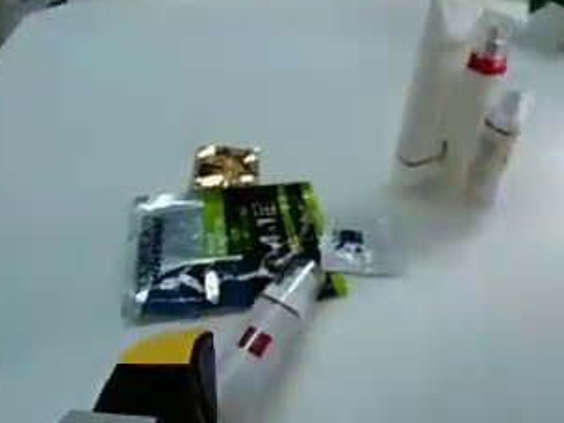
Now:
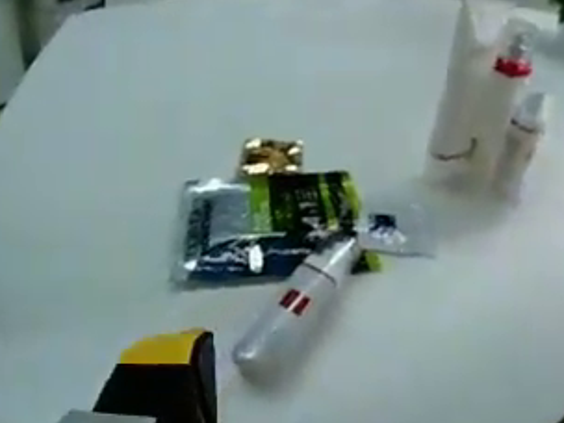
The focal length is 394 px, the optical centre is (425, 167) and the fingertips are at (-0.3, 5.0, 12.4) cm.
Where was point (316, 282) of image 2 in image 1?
[274, 316]
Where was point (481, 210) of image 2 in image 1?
[453, 219]
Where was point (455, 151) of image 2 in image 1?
[425, 155]
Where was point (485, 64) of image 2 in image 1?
[457, 59]
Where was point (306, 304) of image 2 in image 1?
[267, 342]
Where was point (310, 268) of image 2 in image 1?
[268, 299]
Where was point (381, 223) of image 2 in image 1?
[346, 240]
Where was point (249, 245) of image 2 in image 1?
[204, 271]
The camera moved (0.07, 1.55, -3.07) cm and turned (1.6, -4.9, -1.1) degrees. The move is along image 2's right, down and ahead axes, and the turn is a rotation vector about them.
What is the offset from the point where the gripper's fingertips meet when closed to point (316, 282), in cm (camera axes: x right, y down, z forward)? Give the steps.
Match in image 1: (274, 316)
Lens distortion: too large to triangulate
Depth by eye ≈ 23.3 cm
Right of the camera ≈ -6.8 cm
Down from the camera ≈ 7.2 cm
Offset = (right, down, depth) - fingertips = (-6.8, 7.2, 23.3) - (-0.3, 5.0, 12.4) = (-6.5, 2.2, 10.9) cm
Is that point where the fingertips would close? no
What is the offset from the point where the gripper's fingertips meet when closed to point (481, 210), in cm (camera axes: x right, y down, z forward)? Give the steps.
Match in image 1: (453, 219)
Lens distortion: small
With the camera's turn undone = (453, 219) rotated by (-1.6, 4.9, 1.1) degrees = (486, 232)
Disparity in y = 232 - 210 = 22 px
Pixels from centre = 232 - 167 = 65 px
Depth = (focal length * move down - pixels from centre * move ahead) / disparity = (394 * 1.55 - 65 * (-3.07)) / 22 = (610.7 - (-199.55)) / 22 = 810.25 / 22 = 36.8 cm
Right of the camera = (x - centre x) * depth / focal length = (481 - 425) * 36.8 / 394 = 5.2 cm
Down from the camera = (y - centre y) * depth / focal length = (210 - 167) * 36.8 / 394 = 4.0 cm
Offset = (right, down, depth) - fingertips = (5.2, 4.0, 36.8) - (-0.3, 5.0, 12.4) = (5.5, -1.0, 24.4) cm
Is that point where the fingertips would close? no
